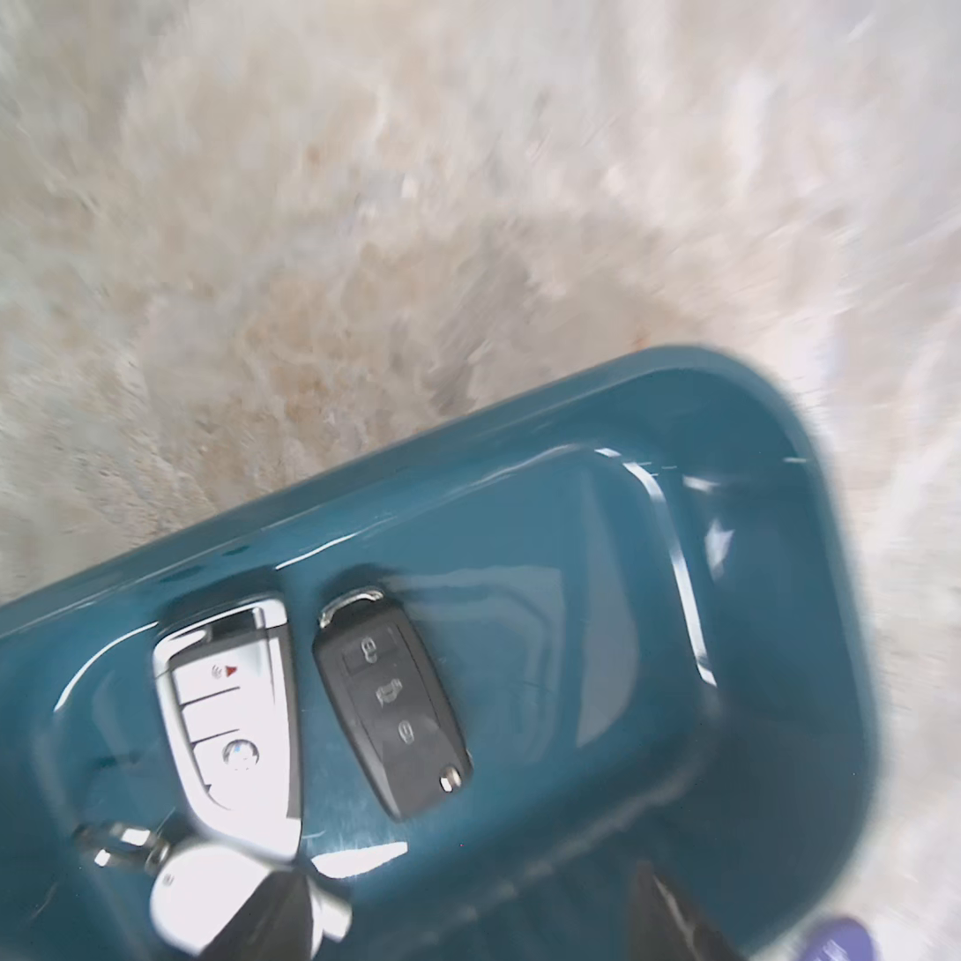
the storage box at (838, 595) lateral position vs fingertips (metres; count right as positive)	+0.11
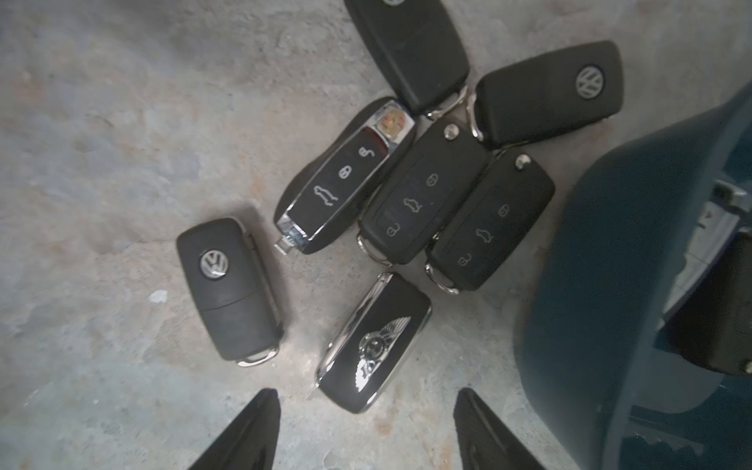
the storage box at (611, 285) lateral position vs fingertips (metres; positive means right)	+0.08
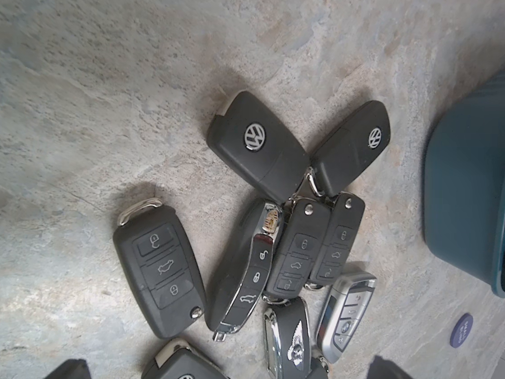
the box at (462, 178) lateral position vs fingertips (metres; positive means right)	+0.17
